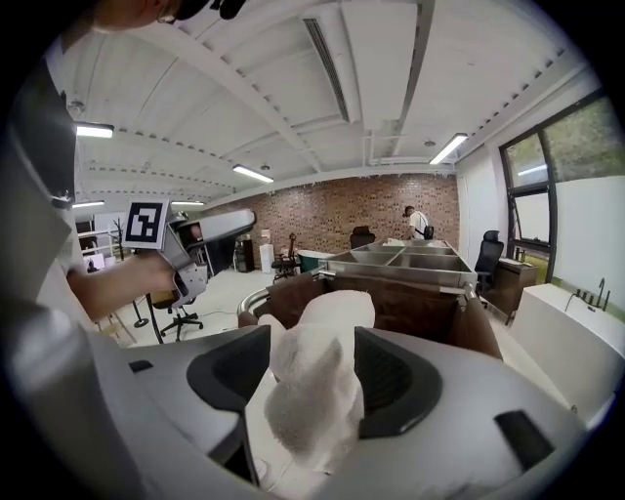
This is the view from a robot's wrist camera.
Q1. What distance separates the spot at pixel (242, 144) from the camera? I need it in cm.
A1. 231.0 cm

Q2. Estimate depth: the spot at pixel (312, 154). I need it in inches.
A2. 121.3 in

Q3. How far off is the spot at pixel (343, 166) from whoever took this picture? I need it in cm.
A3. 378.1 cm

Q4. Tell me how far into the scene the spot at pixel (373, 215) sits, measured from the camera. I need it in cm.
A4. 369.3 cm

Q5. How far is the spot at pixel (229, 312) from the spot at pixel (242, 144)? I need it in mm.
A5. 3114 mm

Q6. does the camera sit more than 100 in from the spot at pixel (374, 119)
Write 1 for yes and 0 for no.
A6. 0

